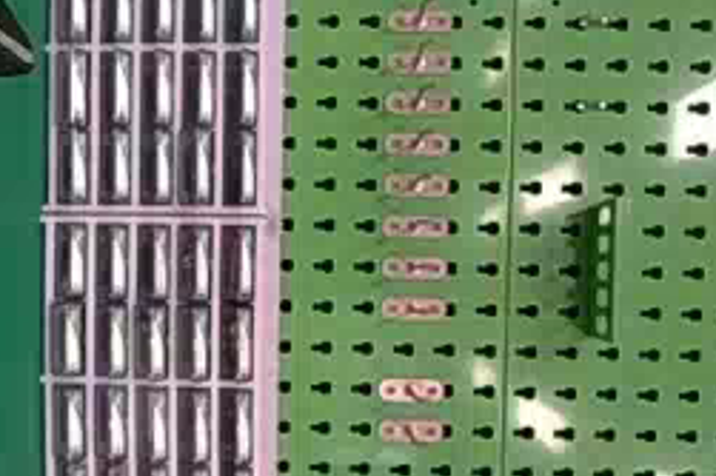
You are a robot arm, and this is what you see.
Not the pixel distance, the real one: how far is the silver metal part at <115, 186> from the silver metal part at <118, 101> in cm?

8.4

